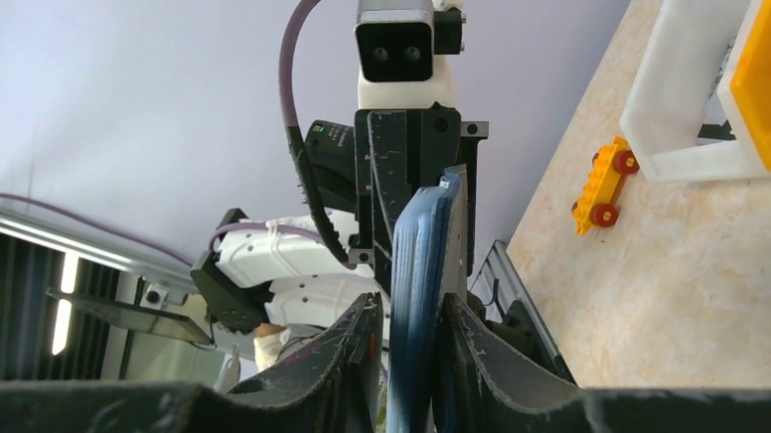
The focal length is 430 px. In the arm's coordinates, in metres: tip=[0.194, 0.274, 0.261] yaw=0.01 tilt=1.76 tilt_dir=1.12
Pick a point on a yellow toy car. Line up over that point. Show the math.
Yellow toy car: at (615, 163)
Spot straight below the gripper: right of the picture
Offset right in the picture: about 0.074 m, ignoring height (the point only appears left of the landing spot because of the viewpoint)
Offset up in the picture: about 0.345 m
Picture right, in the arm's axes = (cos(yaw), sin(yaw)) = (cos(0.01), sin(0.01)) = (1.000, 0.010)
Picture up, in the arm's axes = (-sin(yaw), cos(yaw)) = (-0.010, 1.000)
Move = offset right * picture right + offset up * picture up = 0.074 * (1.000, 0.010) + 0.345 * (-0.010, 1.000) = (0.071, 0.346) m
New position = tip + move = (0.194, 0.274) + (0.071, 0.346) = (0.265, 0.620) m
Length of the move = sqrt(0.071^2 + 0.346^2) = 0.353 m
Already lined up (within 0.02 m)? 0.353 >= 0.02, so no
